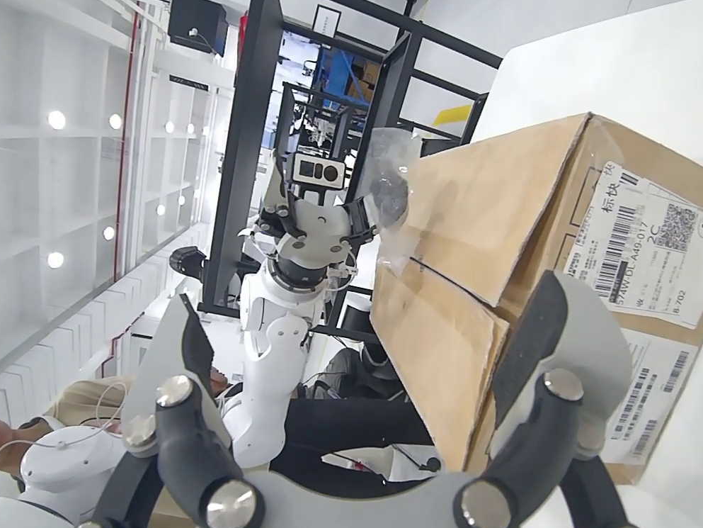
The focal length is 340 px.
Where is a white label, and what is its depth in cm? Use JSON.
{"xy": [648, 250], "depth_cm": 21.7}
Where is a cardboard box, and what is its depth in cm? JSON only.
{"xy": [585, 198], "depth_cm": 20.1}
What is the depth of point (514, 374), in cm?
8.4
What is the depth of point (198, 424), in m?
0.07
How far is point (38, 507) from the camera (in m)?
0.38
